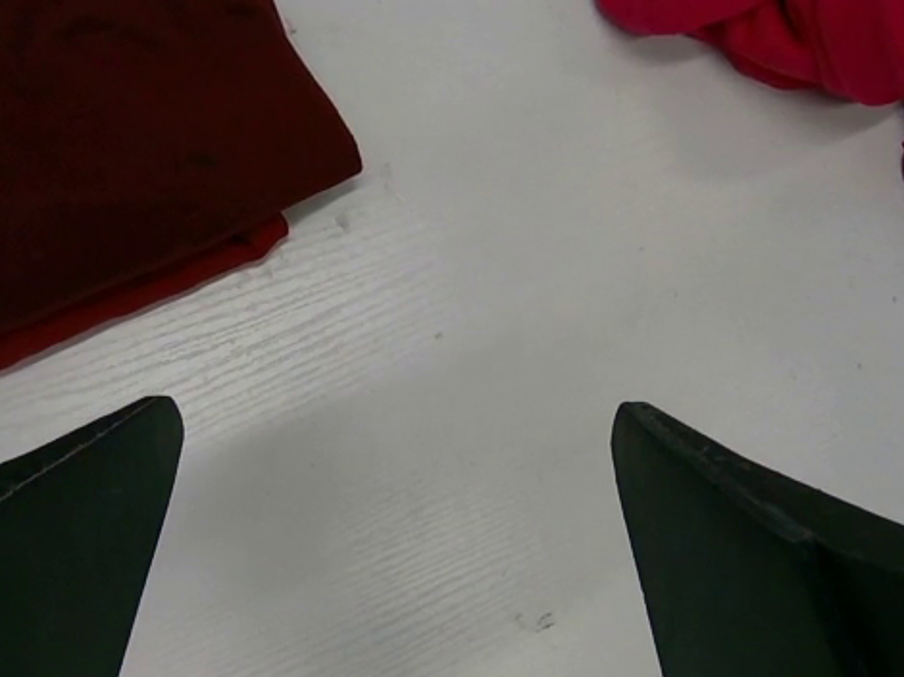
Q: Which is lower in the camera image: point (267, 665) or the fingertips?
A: point (267, 665)
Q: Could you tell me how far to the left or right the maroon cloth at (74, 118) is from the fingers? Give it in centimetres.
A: left by 11 cm
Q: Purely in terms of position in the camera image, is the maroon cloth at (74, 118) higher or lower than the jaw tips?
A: higher
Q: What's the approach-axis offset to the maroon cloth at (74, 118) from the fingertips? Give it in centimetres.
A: 14 cm
